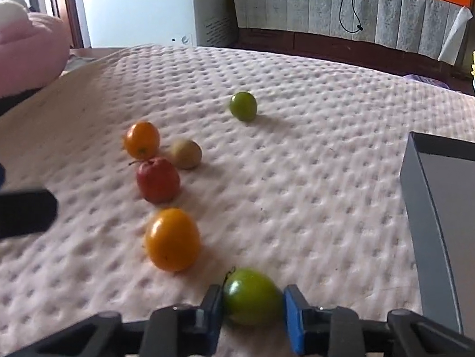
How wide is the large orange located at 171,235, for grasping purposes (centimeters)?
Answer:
~3.1 cm
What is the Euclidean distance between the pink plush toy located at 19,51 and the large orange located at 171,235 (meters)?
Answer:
~0.368 m
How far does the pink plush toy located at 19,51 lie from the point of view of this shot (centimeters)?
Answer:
~32.5 cm
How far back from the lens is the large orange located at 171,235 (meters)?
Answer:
~0.177 m
